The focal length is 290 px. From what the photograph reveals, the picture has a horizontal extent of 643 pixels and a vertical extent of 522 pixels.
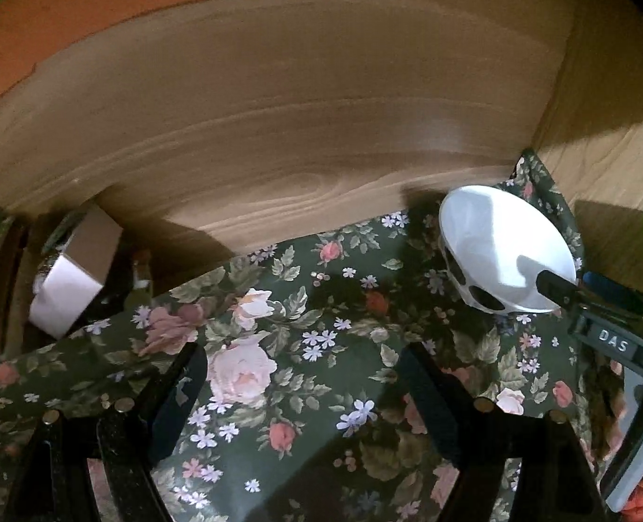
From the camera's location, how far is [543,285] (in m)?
0.170

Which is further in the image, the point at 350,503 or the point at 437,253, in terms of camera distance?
the point at 437,253

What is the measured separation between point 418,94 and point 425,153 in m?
0.064

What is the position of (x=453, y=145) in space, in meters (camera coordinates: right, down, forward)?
(0.126, -0.110, 0.238)

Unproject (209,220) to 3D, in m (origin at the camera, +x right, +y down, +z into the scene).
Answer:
(-0.088, -0.032, 0.214)

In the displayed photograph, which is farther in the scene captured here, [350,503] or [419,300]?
[419,300]

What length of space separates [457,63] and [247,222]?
8.49 inches

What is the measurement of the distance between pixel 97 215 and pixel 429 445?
0.278 meters

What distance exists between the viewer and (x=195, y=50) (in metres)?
0.113

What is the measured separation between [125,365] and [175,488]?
9.1cm

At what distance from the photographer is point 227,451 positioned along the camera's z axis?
0.149 meters

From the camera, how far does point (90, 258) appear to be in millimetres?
128

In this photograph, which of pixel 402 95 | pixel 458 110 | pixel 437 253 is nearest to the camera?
pixel 402 95

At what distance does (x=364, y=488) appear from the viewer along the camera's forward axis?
139 millimetres

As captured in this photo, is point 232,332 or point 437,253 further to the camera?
point 437,253

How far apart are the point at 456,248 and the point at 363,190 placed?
10.0 centimetres

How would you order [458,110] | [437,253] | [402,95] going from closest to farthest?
[402,95], [458,110], [437,253]

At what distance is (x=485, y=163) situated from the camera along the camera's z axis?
0.889 ft

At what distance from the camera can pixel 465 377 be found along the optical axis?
0.184 m

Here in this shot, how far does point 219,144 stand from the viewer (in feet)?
0.552

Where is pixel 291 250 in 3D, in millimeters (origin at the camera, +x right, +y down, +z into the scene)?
(-25, -9, 244)

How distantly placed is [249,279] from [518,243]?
259mm

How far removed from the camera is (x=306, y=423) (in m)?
0.165
